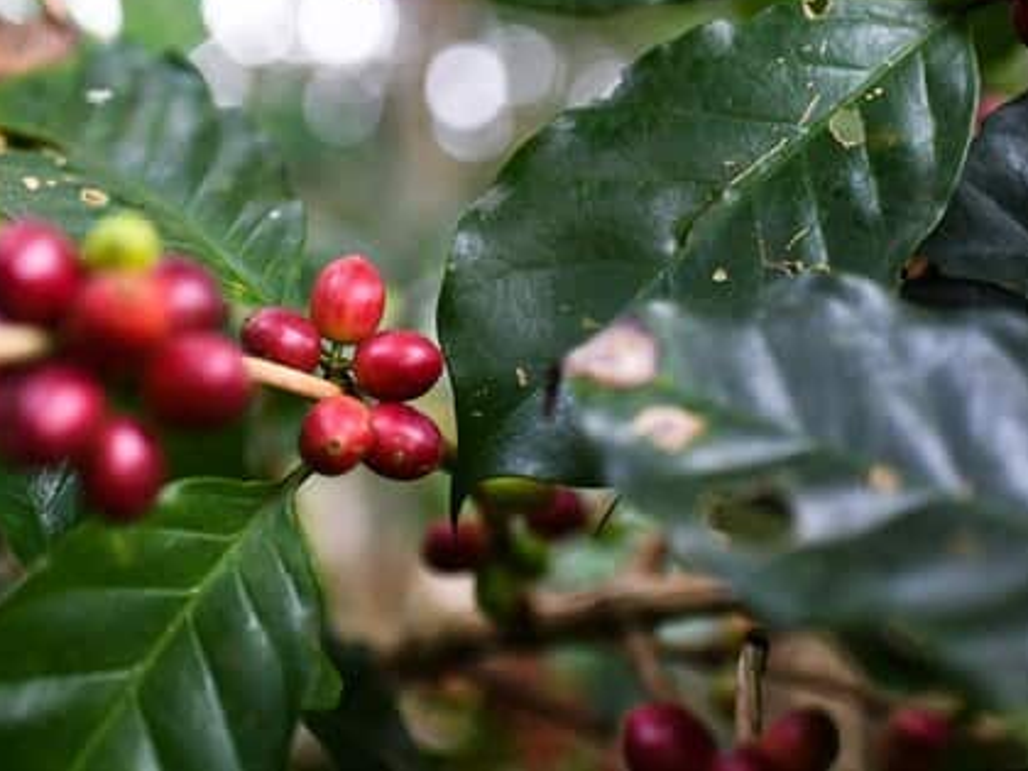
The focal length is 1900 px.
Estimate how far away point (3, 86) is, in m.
0.40
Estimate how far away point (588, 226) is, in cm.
31.7
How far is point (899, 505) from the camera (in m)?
0.25
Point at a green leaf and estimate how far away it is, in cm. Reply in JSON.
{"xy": [698, 199], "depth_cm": 31.9}
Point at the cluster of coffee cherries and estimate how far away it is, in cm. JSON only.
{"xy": [356, 375], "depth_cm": 31.4}
